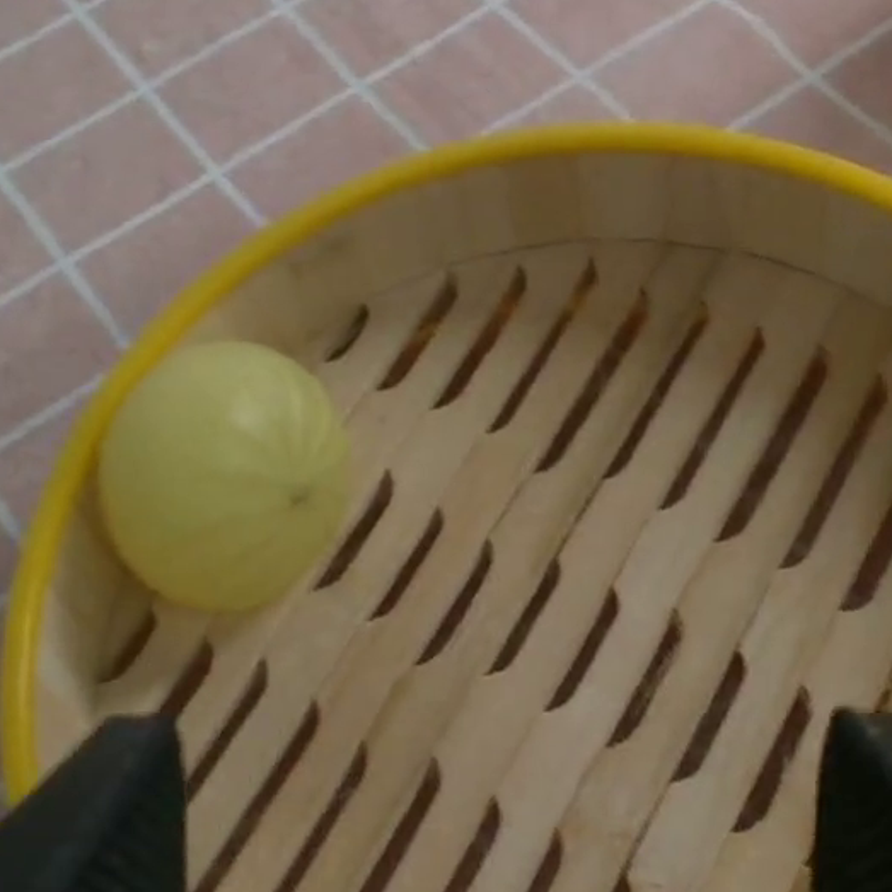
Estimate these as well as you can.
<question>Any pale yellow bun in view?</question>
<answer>Yes.</answer>
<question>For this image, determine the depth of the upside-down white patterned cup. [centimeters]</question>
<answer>No upside-down white patterned cup visible.</answer>
